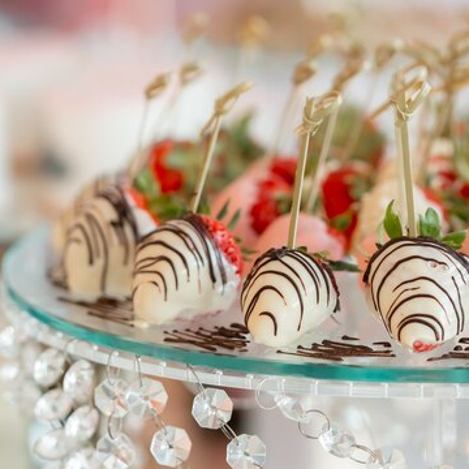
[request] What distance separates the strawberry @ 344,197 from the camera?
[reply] approx. 60.9cm
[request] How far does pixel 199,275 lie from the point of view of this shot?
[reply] approx. 51.7cm
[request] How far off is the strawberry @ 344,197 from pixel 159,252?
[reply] approx. 10.9cm
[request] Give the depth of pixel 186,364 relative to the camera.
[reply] approx. 49.5cm
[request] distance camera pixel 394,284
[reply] approx. 49.2cm
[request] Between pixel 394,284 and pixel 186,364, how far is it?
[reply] approx. 6.6cm
